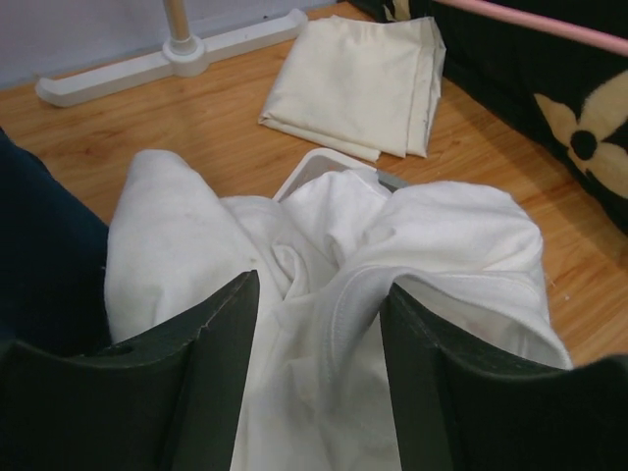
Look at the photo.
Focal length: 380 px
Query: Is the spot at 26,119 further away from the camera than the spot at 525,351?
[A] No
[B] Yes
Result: B
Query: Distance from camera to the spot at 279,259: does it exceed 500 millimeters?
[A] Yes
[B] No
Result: B
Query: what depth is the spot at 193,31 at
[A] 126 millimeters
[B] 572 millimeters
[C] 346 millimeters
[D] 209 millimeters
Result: B
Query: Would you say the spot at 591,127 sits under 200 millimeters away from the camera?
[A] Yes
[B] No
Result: B
